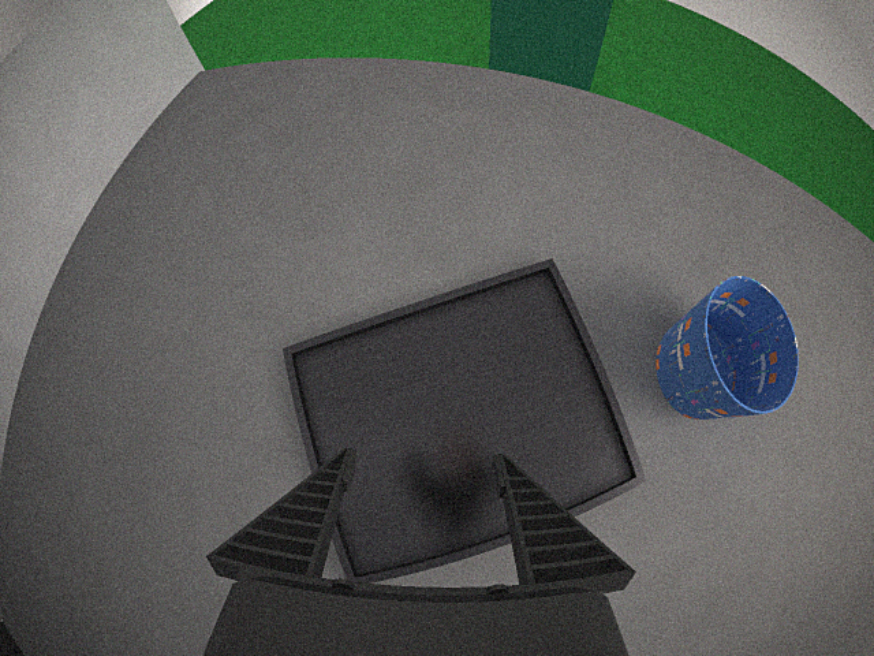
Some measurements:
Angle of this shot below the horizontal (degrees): 71
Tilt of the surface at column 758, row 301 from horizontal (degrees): 87
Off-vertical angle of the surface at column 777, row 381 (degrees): 4
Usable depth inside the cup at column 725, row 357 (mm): 76
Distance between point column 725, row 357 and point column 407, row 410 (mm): 276
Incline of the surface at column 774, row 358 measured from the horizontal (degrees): 86
